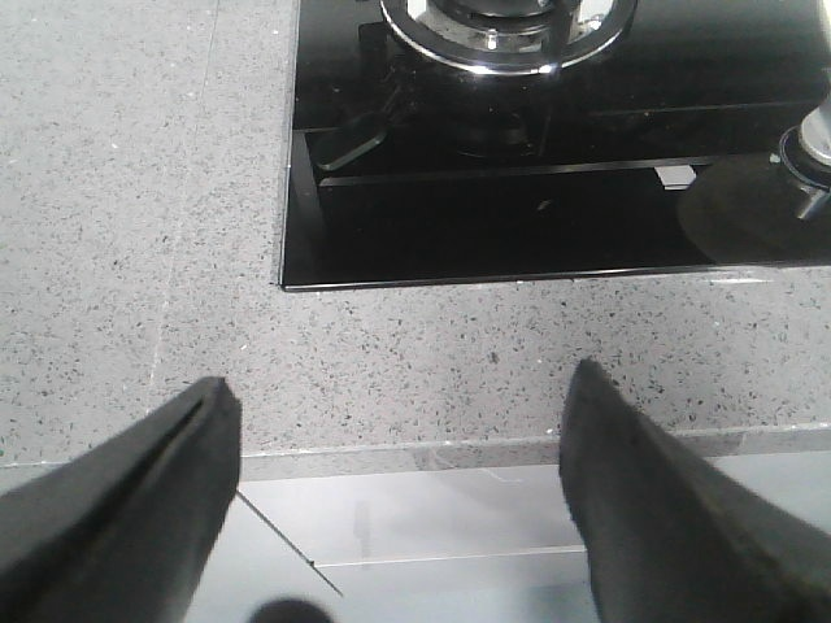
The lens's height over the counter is 0.287 m.
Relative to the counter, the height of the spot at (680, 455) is 0.202 m.
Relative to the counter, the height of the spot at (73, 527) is 0.219 m.
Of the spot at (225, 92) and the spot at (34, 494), the spot at (34, 494) is higher.
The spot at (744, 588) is 0.213 m above the counter.
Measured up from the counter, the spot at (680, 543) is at 0.202 m.
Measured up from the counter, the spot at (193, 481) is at 0.194 m.
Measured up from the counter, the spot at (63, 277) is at 0.000 m.
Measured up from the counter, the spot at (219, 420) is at 0.190 m.
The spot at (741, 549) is 0.213 m above the counter.
